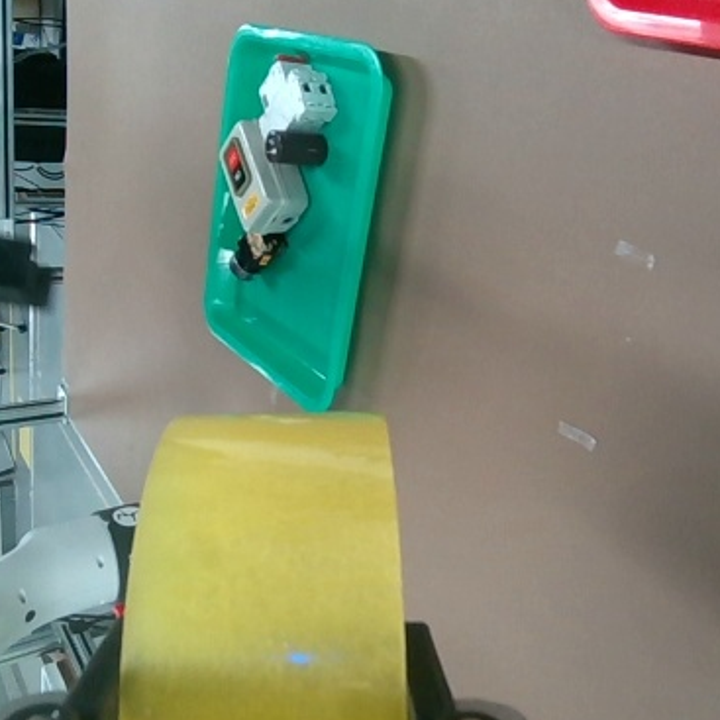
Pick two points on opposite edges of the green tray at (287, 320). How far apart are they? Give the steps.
Actual span ≈ 33.0 cm
Opposite edges: (264, 374), (317, 35)
Span in pixels = √((317 − 264)² + (374 − 35)²) = 343 px
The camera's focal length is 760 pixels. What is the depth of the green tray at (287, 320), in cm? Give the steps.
Depth = focal length × actual span / span in pixels = 760 × 33.0 / 343 = 73.1 cm
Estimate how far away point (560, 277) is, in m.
0.515
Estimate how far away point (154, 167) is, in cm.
105.0
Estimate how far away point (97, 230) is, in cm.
127.8
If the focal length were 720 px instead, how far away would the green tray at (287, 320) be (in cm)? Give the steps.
Depth = focal length × actual span / span in pixels = 720 × 33.0 / 343 = 69.3 cm
